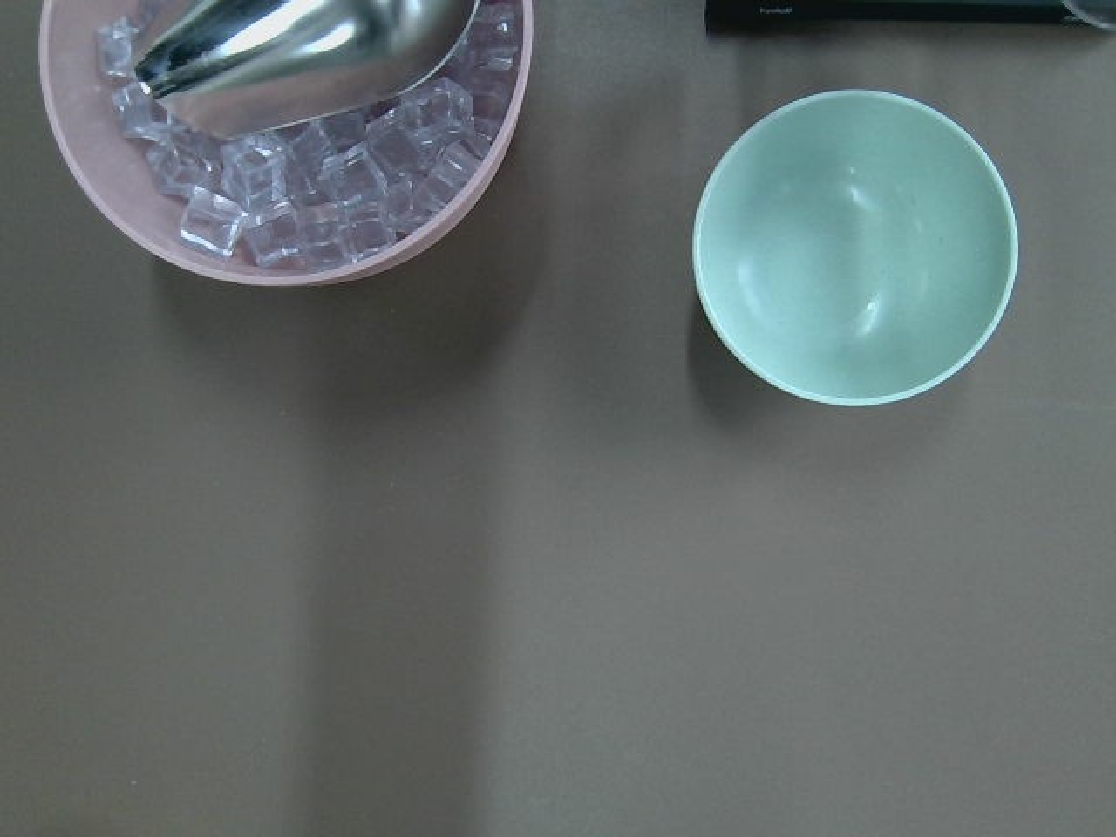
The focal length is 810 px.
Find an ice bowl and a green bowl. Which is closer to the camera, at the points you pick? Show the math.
Ice bowl: pixel (107, 164), depth ≈ 34.5 cm
Green bowl: pixel (858, 244), depth ≈ 39.2 cm
Depths: 34.5 < 39.2
Closer to the camera: ice bowl
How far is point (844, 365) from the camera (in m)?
0.380
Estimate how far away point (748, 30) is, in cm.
40.9
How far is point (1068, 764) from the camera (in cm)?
38.8
